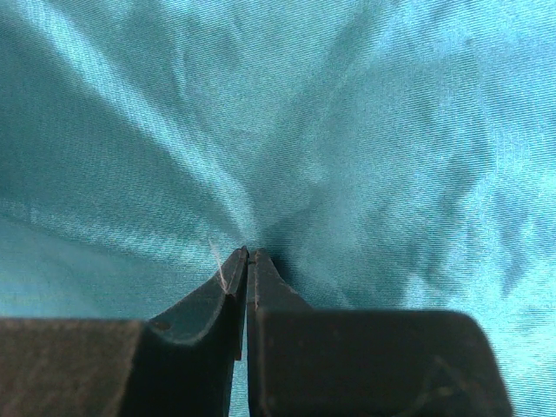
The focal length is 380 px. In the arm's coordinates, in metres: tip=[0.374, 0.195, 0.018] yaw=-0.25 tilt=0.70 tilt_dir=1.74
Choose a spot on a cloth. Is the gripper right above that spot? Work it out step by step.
Cloth: pixel (387, 138)
Going straight down, the gripper lands at: (252, 251)
Offset right in the picture ≈ 0.050 m
Offset up in the picture ≈ 0.046 m
Picture right, in the arm's axes = (cos(yaw), sin(yaw)) = (cos(-0.25), sin(-0.25)) = (0.969, -0.247)
Picture up, in the arm's axes = (-sin(yaw), cos(yaw)) = (0.247, 0.969)
Move = offset right · picture right + offset up · picture up = 0.050 · (0.969, -0.247) + 0.046 · (0.247, 0.969) = (0.060, 0.032) m
New position = tip + move = (0.374, 0.195) + (0.060, 0.032) = (0.434, 0.227) m
Distance to move = √(0.060² + 0.032²) = 0.068 m
Lined up (within 0.02 m)? 0.068 ≥ 0.02, so no
